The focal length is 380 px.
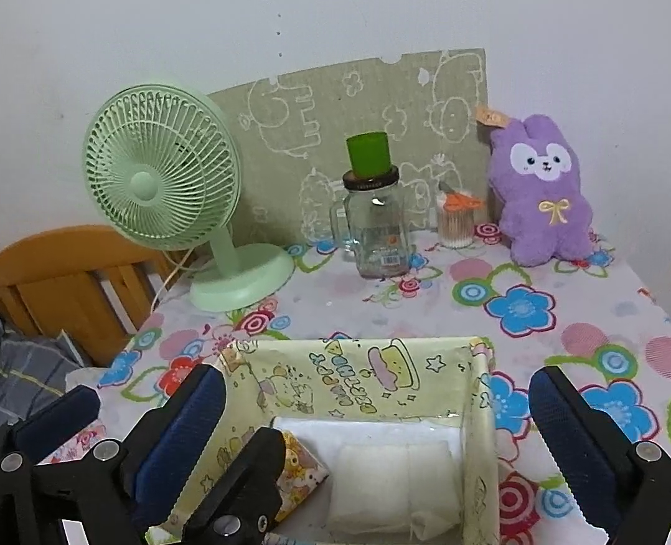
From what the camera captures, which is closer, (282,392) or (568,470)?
(568,470)

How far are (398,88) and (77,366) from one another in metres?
0.96

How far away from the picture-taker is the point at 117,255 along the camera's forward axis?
704 mm

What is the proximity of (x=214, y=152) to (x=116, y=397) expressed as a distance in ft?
1.04

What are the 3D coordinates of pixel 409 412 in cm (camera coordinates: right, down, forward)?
(5.6, 11.0, 28.3)

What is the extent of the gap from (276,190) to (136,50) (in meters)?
0.37

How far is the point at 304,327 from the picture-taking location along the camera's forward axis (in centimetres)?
46.0

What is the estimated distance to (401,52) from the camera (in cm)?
48.4

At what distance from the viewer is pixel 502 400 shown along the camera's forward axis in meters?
0.30

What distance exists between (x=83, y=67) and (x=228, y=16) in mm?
324

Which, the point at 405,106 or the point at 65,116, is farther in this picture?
the point at 65,116

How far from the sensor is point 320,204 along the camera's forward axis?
0.63 m

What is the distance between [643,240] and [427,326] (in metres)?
0.52

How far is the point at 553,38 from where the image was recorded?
424mm

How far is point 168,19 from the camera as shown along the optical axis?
1.601 feet

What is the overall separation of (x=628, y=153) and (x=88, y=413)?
750 mm

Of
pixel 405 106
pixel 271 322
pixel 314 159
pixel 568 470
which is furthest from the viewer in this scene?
pixel 314 159

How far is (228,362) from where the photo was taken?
285mm

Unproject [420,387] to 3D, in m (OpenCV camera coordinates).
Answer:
(0.061, 0.084, 0.267)

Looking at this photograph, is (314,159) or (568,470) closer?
(568,470)

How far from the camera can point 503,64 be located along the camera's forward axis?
0.46m

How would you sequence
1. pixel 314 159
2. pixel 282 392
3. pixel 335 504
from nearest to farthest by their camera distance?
pixel 335 504, pixel 282 392, pixel 314 159

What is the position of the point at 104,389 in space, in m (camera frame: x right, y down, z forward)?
(-0.306, 0.153, 0.421)
